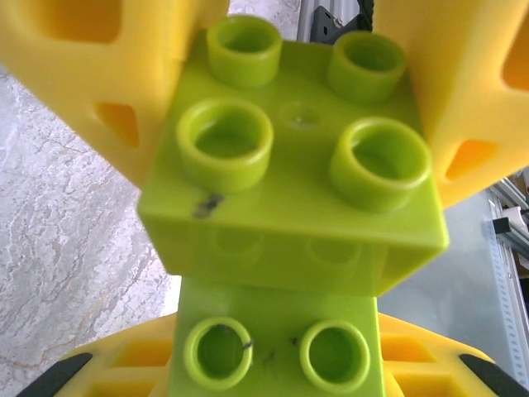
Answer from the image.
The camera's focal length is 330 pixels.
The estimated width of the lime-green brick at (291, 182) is 3.0 centimetres.
